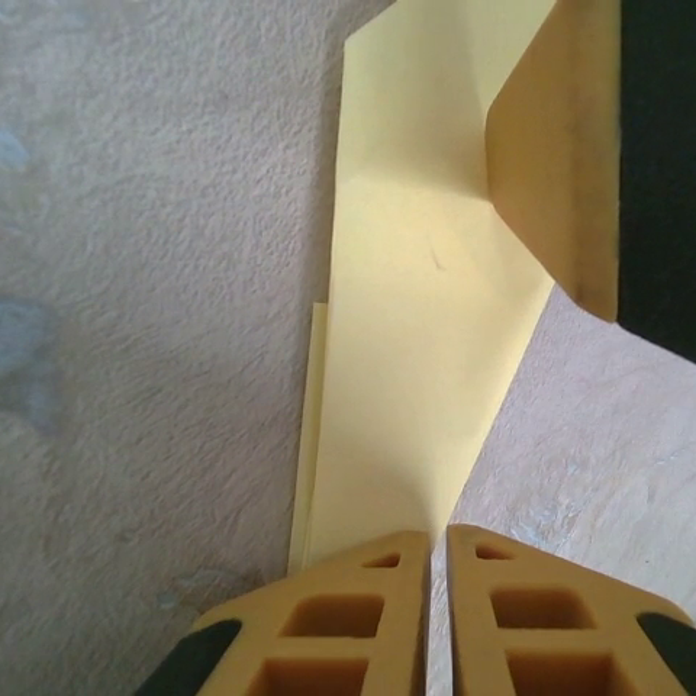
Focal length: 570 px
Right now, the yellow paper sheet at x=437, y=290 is 1.7 inches from the gripper tips.
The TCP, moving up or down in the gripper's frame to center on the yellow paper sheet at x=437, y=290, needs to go 1.6 inches up.
